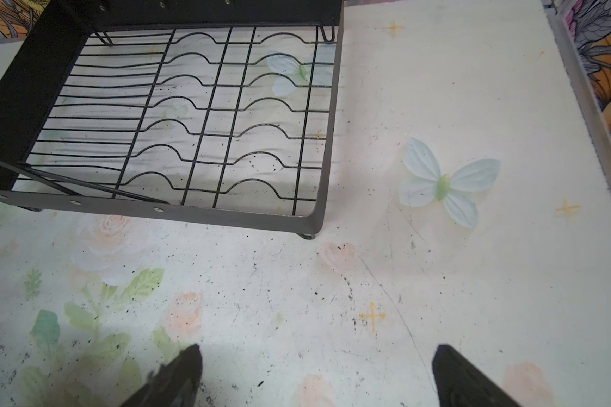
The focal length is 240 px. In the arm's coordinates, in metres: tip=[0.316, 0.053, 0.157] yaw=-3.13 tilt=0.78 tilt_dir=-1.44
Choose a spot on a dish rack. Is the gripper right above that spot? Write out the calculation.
Dish rack: pixel (161, 109)
Going straight down, the gripper lands at: (333, 326)
Gap right in the picture ≈ -0.216 m
Gap up in the picture ≈ 0.248 m
Picture right, in the arm's axes = (cos(yaw), sin(yaw)) = (cos(-3.13), sin(-3.13)) = (-1.000, -0.012)
Picture up, in the arm's axes = (-sin(yaw), cos(yaw)) = (0.012, -1.000)
Move = gap right * picture right + gap up * picture up = -0.216 * (-1.000, -0.012) + 0.248 * (0.012, -1.000) = (0.219, -0.245) m
New position = tip + move = (0.316, 0.053) + (0.219, -0.245) = (0.535, -0.192) m
Length of the move = sqrt(0.219^2 + (-0.245)^2) = 0.329 m
Lined up (within 0.02 m)? 0.329 >= 0.02, so no
